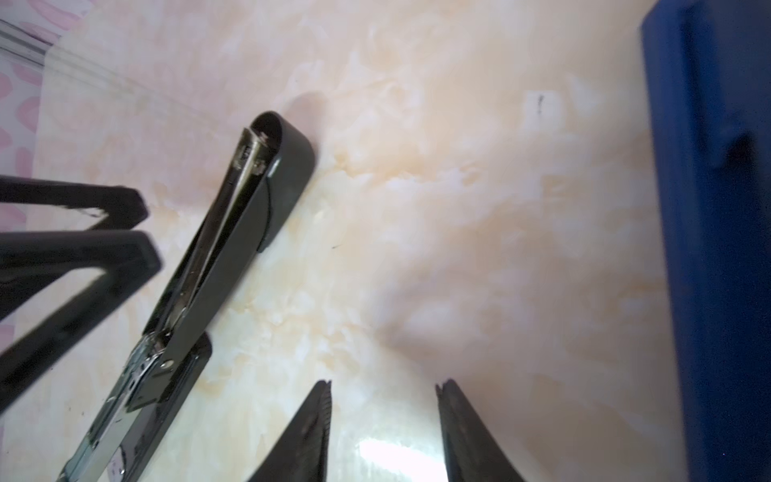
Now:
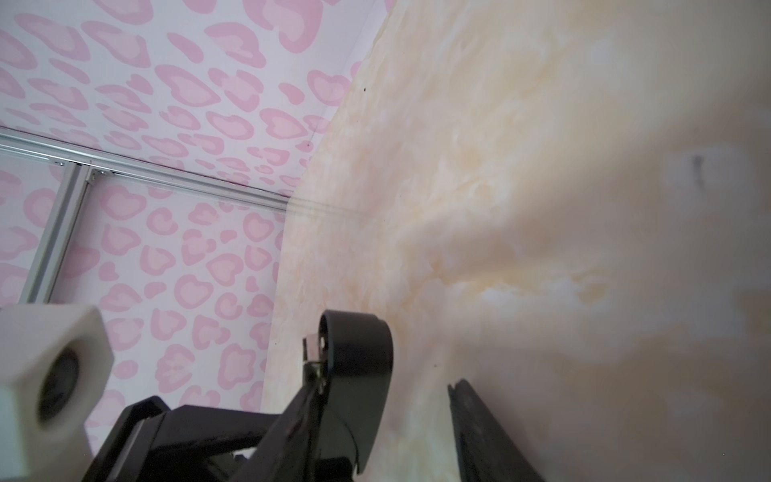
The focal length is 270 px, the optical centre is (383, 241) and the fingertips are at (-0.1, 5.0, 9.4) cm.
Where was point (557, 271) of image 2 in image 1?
[450, 164]
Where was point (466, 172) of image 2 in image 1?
[380, 70]
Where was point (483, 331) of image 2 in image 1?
[384, 213]
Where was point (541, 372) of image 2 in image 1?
[429, 236]
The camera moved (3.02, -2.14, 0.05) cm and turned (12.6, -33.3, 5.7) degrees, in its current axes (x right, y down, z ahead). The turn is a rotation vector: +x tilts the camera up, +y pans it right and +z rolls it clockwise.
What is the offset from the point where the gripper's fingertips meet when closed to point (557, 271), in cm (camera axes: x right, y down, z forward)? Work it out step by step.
In image 1: (450, 164)
Lens distortion: small
Corrected for the turn = (450, 164) rotated by (-12.6, 33.3, -5.7) degrees = (654, 191)
Disparity in x = 654 - 557 = 97 px
Pixels from centre = 654 - 383 = 271 px
Depth = (focal length * move right - pixels from centre * move ahead) / disparity = (270 * 3.02 - 271 * 0.05) / 97 = (815.4 - 13.55) / 97 = 801.85 / 97 = 8.3 cm
Right of the camera = (x - centre x) * depth / focal length = (557 - 383) * 8.3 / 270 = 5.3 cm
Down from the camera = (y - centre y) * depth / focal length = (271 - 241) * 8.3 / 270 = 0.9 cm
From the fingertips = (right, down, depth) - fingertips = (5.3, 0.9, 8.3) - (-0.1, 5.0, 9.4) = (5.4, -4.1, -1.1) cm
Between the fingers? no
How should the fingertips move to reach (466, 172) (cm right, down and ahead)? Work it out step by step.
In image 1: (380, 70)
Lens distortion: small
Corrected for the turn = (380, 70) rotated by (-12.6, 33.3, -5.7) degrees = (530, 119)
Disparity in x = 530 - 466 = 64 px
Pixels from centre = 530 - 383 = 147 px
Depth = (focal length * move right - pixels from centre * move ahead) / disparity = (270 * 3.02 - 147 * 0.05) / 64 = (815.4 - 7.35) / 64 = 808.05 / 64 = 12.6 cm
Right of the camera: about 3.9 cm
Down from the camera: about -3.0 cm
From the fingertips = (right, down, depth) - fingertips = (3.9, -3.0, 12.6) - (-0.1, 5.0, 9.4) = (4.0, -8.0, 3.2) cm
Between the fingers? no
